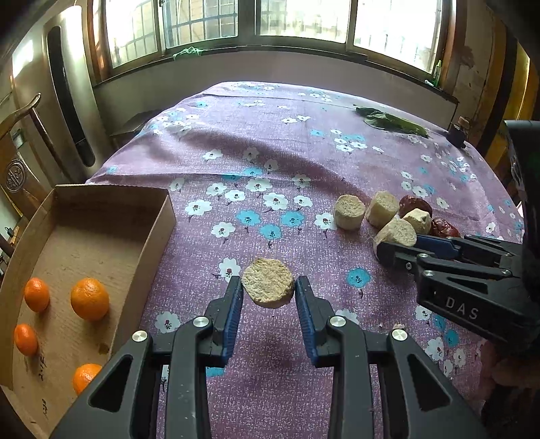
(1) Without touching the camera, which way should the cardboard box at pixel <107, 233> be moved sideways so that it's centred horizontally in the frame?
A) left
B) right
Solution: B
(2) Is the flowered cloth at pixel <255, 163> found to the left or right of the cardboard box at pixel <107, 233> in this wrist-cam image?
A) left
B) right
Solution: B
(3) Moving the pale round chunk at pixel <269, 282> horizontally to reach the cardboard box at pixel <107, 233>: right or left?
A) left
B) right
Solution: A
(4) Is the width of the pale round chunk over 4.7cm?
A) Yes
B) No
Solution: B
(5) in the photo, does the pale round chunk have to go down or up to get to the flowered cloth at pixel <255, 163>?
A) up
B) down
Solution: A
(6) compared to the cardboard box at pixel <107, 233>, is the pale round chunk farther from or closer to the camera?
A) closer
B) farther
Solution: A
(7) relative to the flowered cloth at pixel <255, 163>, is the cardboard box at pixel <107, 233> down or up in the photo
A) up
B) down
Solution: B
(8) Does the flowered cloth at pixel <255, 163> have to move farther from or closer to the camera to get to the cardboard box at pixel <107, 233>?
A) closer
B) farther
Solution: A
